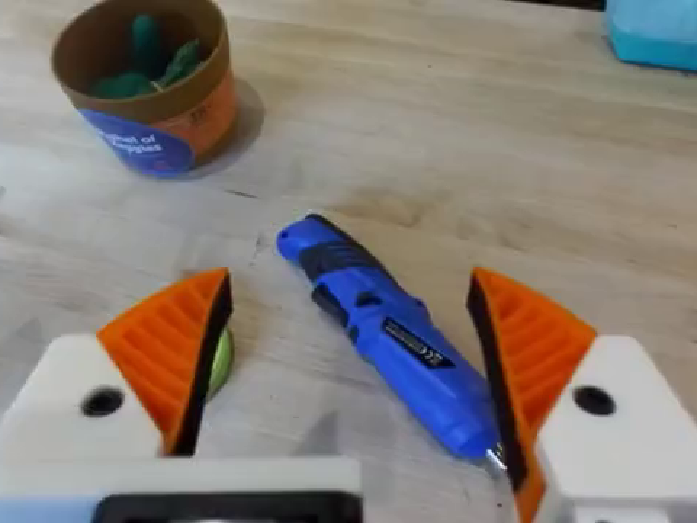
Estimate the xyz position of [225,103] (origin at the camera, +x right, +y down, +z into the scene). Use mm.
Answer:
(-97, -125, 416)

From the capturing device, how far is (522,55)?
0.491 metres

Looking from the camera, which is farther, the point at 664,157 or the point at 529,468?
the point at 664,157

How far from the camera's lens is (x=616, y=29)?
1.528 ft

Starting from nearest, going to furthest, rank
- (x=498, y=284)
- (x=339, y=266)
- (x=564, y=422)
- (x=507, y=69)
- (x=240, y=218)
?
(x=564, y=422) < (x=498, y=284) < (x=339, y=266) < (x=240, y=218) < (x=507, y=69)

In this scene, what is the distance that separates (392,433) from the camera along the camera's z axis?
0.366 metres

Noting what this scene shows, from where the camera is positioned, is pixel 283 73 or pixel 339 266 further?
pixel 283 73

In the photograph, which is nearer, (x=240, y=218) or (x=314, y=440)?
(x=314, y=440)

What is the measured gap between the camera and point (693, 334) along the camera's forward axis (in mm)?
383

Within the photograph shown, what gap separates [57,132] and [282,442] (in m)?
0.345

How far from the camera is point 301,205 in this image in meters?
0.437

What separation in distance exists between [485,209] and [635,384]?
335 millimetres

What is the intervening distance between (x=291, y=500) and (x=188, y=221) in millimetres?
379

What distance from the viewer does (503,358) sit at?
0.121 metres

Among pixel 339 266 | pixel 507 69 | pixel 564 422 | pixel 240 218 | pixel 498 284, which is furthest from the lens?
pixel 507 69

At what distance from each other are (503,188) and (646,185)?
11.3 cm

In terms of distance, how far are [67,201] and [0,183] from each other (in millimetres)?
67

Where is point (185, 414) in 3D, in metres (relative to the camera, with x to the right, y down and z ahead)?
(-0.033, 0.031, 0.106)

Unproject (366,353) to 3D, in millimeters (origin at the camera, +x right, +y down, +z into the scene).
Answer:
(12, 61, 350)

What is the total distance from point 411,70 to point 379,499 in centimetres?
36.2

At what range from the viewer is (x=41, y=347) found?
396mm

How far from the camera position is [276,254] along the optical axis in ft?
1.368

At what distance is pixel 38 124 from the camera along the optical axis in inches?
18.89
